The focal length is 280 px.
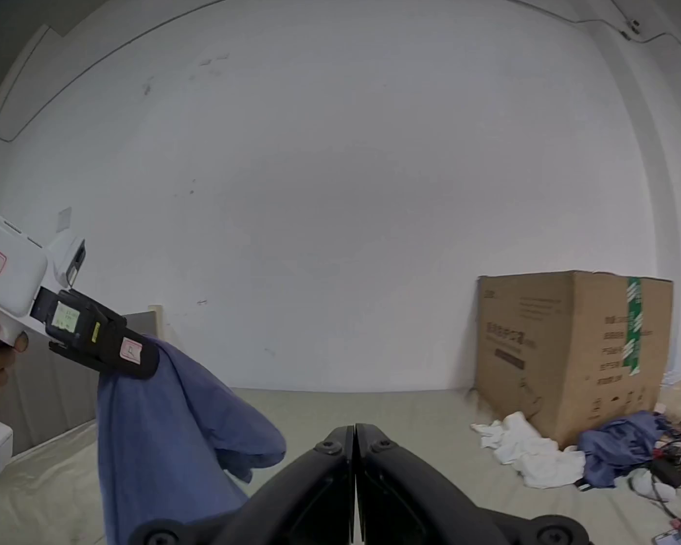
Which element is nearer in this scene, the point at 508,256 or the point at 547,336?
the point at 547,336

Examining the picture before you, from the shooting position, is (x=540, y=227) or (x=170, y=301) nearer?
(x=540, y=227)

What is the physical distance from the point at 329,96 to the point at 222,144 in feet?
1.896

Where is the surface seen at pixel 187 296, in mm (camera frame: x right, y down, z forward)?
(-753, 99, 1229)

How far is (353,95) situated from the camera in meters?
1.194

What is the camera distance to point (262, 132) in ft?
4.033

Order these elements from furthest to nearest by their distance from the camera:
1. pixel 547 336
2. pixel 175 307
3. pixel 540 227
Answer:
pixel 175 307
pixel 540 227
pixel 547 336

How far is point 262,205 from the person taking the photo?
1207mm

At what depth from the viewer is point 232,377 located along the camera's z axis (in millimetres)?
1186

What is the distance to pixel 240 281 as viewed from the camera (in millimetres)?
1202

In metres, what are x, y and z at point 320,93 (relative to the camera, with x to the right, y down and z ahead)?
(-0.112, -0.895, 1.212)

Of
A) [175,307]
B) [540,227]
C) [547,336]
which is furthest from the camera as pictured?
[175,307]

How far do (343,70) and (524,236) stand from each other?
120.9 cm

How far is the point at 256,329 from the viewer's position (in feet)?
3.884

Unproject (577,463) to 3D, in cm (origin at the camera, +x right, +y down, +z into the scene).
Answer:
(54.6, 42.3, 36.6)

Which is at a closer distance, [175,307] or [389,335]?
[389,335]

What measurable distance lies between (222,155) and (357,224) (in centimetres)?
77.2

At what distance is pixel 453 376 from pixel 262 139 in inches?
55.51

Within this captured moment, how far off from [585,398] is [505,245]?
77.0cm

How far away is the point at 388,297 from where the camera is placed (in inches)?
44.63

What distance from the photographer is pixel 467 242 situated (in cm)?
111.0

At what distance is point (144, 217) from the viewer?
1281 mm

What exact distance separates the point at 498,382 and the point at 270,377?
0.961 m
